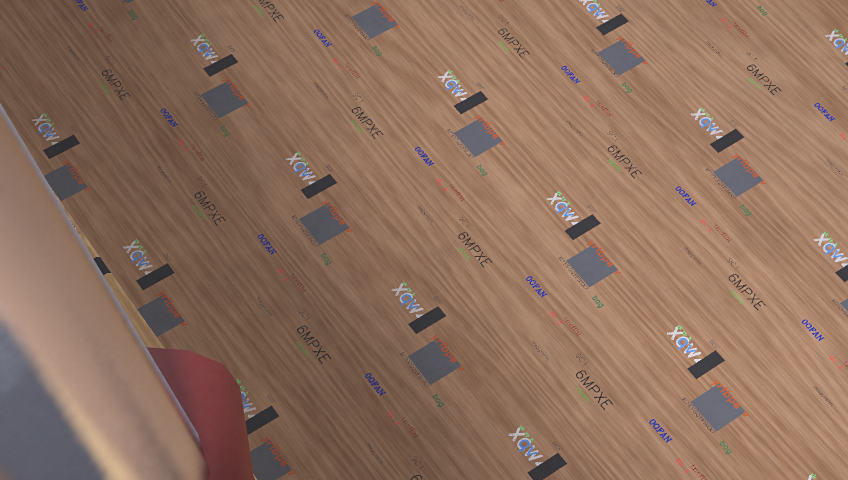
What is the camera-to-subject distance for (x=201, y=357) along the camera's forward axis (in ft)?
2.372

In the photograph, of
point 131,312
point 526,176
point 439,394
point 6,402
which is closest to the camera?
point 6,402

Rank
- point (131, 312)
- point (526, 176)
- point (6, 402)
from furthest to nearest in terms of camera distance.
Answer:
point (526, 176), point (131, 312), point (6, 402)

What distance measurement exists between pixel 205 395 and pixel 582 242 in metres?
1.005

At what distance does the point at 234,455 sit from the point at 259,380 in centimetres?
88.7

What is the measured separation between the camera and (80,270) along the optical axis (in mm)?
544

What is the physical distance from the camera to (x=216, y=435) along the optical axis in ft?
2.312

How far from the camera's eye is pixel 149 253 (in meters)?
1.666

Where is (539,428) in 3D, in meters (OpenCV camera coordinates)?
(0.108, 0.176, 1.568)

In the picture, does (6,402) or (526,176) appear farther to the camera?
(526,176)

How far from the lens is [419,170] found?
5.668ft

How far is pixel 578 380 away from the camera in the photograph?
5.240ft

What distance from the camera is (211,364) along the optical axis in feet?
2.383

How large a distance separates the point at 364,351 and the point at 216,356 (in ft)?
0.462

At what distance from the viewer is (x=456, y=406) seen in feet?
5.182

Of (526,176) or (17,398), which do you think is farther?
(526,176)

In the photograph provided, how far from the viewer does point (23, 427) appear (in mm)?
557

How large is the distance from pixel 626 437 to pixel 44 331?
3.581 feet

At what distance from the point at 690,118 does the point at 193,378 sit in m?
1.140

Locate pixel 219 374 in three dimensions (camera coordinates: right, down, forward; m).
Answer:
(-0.088, 0.058, 0.728)

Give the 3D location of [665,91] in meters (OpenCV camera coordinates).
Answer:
(0.257, -0.158, 1.790)

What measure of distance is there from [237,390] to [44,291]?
0.766ft

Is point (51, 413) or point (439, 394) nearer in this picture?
point (51, 413)
